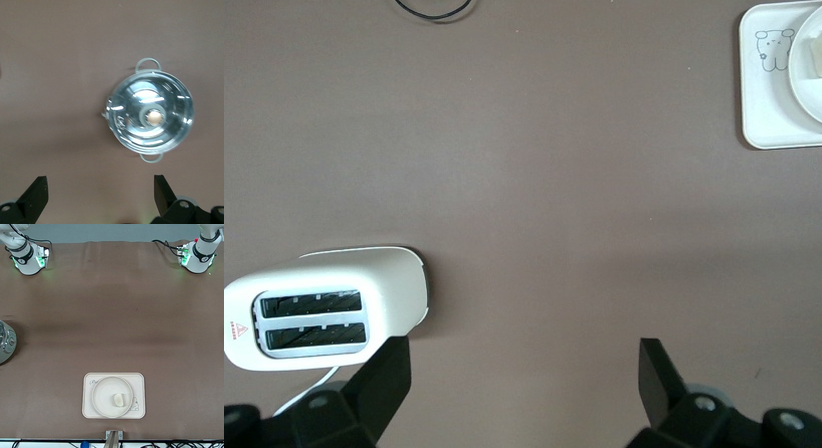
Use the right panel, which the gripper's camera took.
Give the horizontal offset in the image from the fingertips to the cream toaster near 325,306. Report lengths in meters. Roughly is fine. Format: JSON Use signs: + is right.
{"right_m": -0.28}
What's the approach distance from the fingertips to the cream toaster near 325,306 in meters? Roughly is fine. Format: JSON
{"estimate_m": 0.33}
